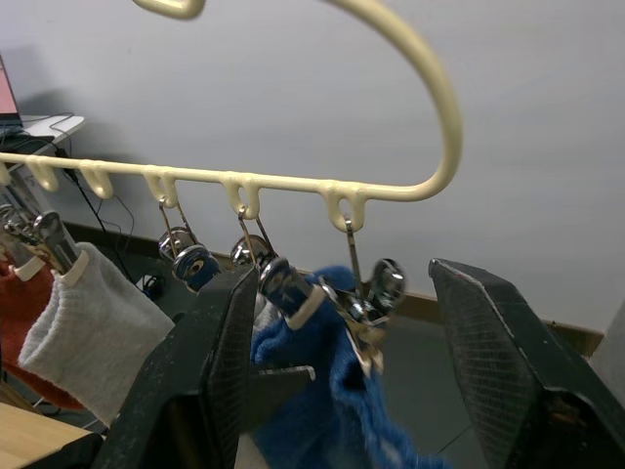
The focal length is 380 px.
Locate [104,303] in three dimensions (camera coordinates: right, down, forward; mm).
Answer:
(-133, 45, 238)

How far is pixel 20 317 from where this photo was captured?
9.07 inches

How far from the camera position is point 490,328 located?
0.241 ft

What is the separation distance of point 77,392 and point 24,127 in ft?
3.528

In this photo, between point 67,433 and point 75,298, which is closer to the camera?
point 75,298

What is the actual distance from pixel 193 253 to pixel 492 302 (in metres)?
0.122

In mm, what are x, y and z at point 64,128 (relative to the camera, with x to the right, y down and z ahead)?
(-648, -272, 969)

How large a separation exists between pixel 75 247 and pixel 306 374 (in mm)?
164

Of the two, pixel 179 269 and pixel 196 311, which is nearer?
pixel 196 311

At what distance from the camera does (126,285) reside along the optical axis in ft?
0.864

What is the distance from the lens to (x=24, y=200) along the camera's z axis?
96.4 cm

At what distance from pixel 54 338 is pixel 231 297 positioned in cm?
19.5

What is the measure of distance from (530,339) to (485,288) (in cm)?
1.5

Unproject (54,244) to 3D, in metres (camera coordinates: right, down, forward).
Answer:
(-0.147, 0.007, 0.212)

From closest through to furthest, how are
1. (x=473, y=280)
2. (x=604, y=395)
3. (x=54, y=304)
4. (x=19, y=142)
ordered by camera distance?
(x=604, y=395) → (x=473, y=280) → (x=54, y=304) → (x=19, y=142)

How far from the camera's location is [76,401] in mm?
243

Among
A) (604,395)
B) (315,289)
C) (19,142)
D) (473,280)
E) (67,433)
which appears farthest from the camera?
(19,142)

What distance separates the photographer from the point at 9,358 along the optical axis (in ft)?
0.742

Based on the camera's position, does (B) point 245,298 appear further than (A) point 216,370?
Yes

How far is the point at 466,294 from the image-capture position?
0.282 ft

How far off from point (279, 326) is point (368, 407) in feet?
0.158

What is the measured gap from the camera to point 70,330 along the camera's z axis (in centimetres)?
22.0

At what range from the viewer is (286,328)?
15.8 cm
